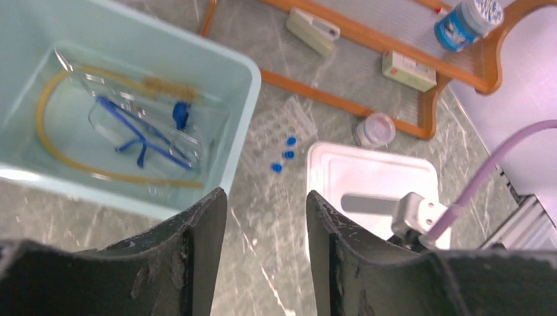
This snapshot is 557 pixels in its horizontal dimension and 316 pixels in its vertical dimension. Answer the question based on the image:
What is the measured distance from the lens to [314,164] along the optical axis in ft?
1.624

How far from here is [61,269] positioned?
3.9 centimetres

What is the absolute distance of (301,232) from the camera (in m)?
0.470

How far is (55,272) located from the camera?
0.126ft

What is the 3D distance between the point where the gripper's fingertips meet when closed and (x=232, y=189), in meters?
0.311

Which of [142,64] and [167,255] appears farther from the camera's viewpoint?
[142,64]

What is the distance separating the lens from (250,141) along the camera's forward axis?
0.481m

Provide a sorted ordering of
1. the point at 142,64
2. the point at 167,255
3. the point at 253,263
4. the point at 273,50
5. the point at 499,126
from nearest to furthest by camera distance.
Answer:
the point at 167,255 < the point at 142,64 < the point at 253,263 < the point at 273,50 < the point at 499,126

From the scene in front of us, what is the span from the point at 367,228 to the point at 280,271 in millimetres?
170

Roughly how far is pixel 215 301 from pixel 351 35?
0.548 metres

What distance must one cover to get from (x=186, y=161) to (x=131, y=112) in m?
0.110

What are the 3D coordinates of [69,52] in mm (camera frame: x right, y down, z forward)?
(-288, -148, 388)

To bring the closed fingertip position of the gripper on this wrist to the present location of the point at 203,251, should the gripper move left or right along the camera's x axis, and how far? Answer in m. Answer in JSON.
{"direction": "left", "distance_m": 0.020}

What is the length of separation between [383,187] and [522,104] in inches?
15.65

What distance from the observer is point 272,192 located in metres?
0.472

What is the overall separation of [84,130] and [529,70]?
832 mm

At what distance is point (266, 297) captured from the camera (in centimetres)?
42.8

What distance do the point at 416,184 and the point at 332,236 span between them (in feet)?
1.753

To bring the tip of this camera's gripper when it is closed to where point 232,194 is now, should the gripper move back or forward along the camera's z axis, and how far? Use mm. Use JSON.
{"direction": "forward", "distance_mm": 300}

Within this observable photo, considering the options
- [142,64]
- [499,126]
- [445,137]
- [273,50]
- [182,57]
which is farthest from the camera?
[499,126]

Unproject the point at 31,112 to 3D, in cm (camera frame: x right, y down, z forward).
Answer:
(-32.5, -6.3, 37.0)

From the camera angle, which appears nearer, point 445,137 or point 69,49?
point 69,49

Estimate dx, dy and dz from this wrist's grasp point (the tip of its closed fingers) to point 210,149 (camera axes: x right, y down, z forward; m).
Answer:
(-0.098, -0.033, 0.292)

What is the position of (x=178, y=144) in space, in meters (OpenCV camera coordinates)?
(-0.152, -0.023, 0.435)

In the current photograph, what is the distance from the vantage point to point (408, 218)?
0.253 m

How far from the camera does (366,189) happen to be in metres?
0.512

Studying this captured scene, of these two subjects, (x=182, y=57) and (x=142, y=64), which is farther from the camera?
(x=142, y=64)
